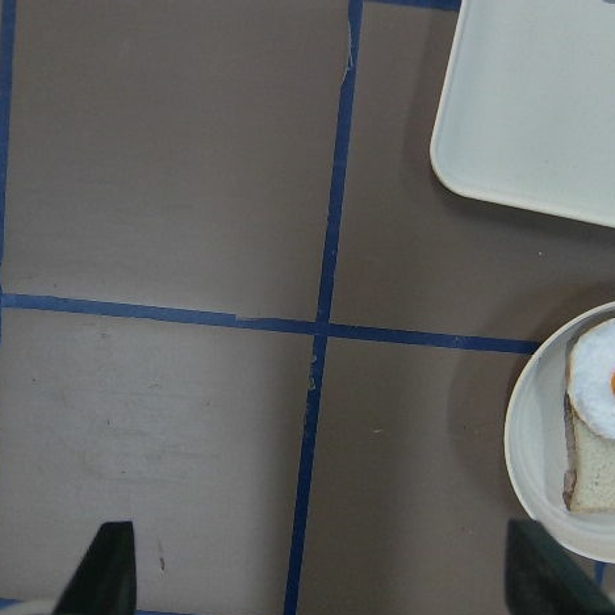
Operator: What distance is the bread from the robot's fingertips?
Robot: 38.3 cm
